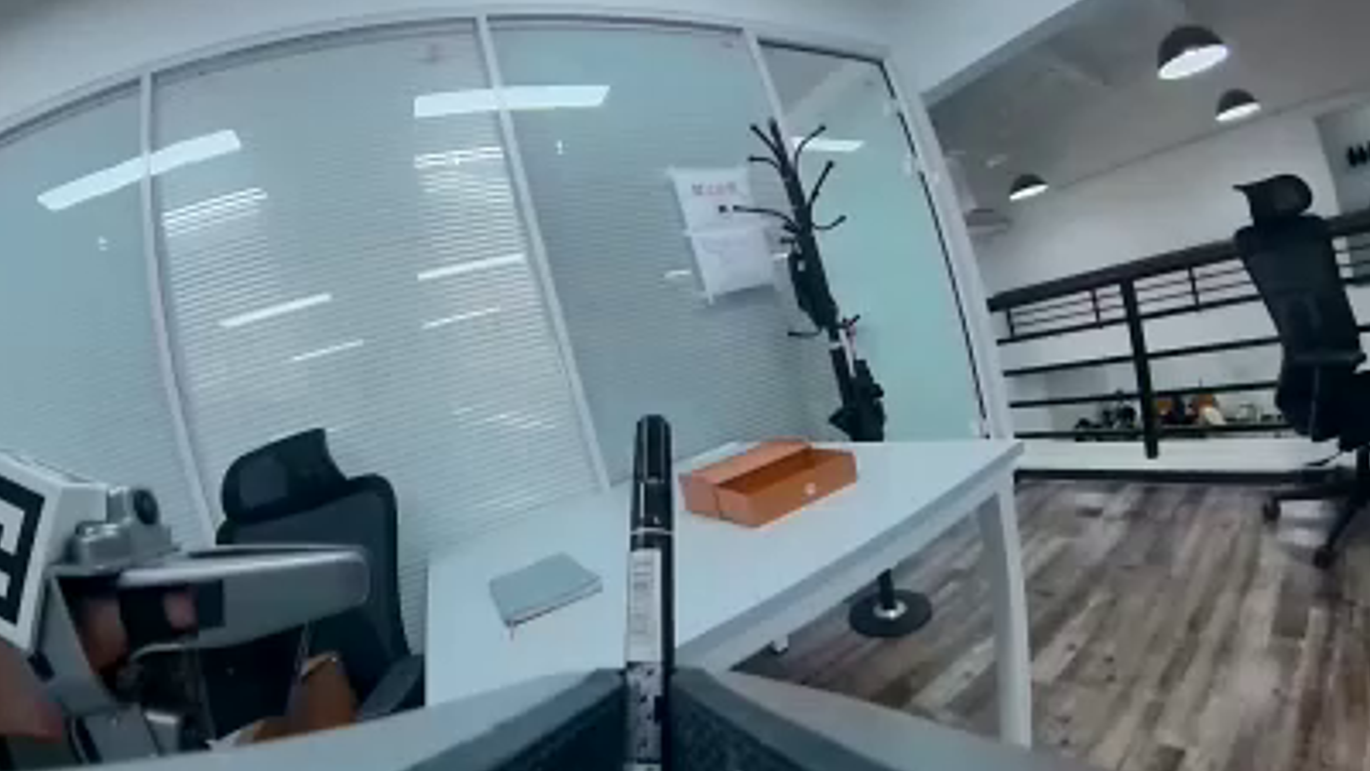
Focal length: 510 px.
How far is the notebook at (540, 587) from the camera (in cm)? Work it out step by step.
Real size: about 14.7 cm
Endpoints: (499, 604), (584, 569)
Size in the image = sqrt((584 - 499)^2 + (604 - 569)^2) = 92 px
Depth = focal length * real size / size in the image = 510 * 14.7 / 92 = 81.5 cm
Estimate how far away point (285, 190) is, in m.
1.263
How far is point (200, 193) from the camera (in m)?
1.158
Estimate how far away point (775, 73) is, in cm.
210.2
